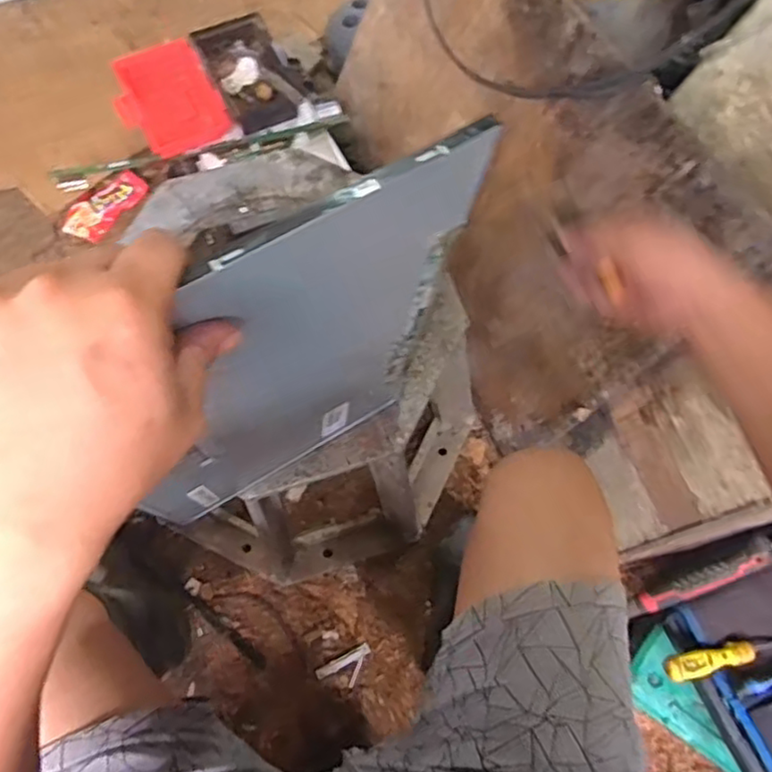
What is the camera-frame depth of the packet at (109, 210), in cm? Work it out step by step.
Edge pixels: (70, 238), (137, 174)
True size across the view ≈ 16.6 cm
Size in pixels = √((137 − 70)² + (238 − 174)²) = 93 px
Focal length ≈ 660 px
Depth = focal length × true size ÷ size in pixels = 660 × 16.6 ÷ 93 = 117.8 cm
